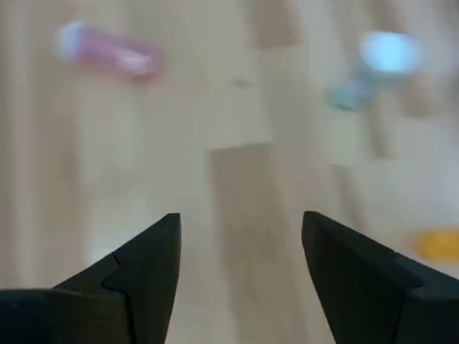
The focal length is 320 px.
What distance is the white cap at column 391, row 50 from the camera at, in cm? Digits only. -> 18.4
From the image, estimate how long the pink bottle really is. Answer in cm. Digits only. -> 8.4
Estimate how far the white cap at column 391, row 50 lies from the pink bottle at column 88, row 47 in the physical scene. Answer in cm. Digits only. -> 20.8
